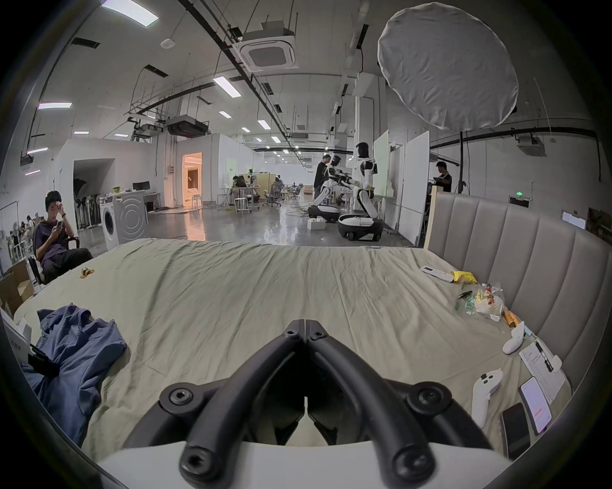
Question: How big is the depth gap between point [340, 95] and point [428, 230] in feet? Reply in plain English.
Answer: Point [340, 95] is farther from the camera than point [428, 230] by 12.9 feet.

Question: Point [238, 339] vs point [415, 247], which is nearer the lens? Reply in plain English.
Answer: Checking point [238, 339] against point [415, 247], the one with less depth is point [238, 339].

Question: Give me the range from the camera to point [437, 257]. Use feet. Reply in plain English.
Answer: Point [437, 257] is at a depth of 2.6 feet.

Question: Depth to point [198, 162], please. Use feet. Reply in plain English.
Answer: By my estimate, point [198, 162] is 19.3 feet from the camera.

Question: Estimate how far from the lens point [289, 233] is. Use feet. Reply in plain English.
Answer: In camera coordinates, point [289, 233] has a depth of 10.3 feet.

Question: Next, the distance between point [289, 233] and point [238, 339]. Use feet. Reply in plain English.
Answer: Point [289, 233] and point [238, 339] sit about 9.3 feet from each other.

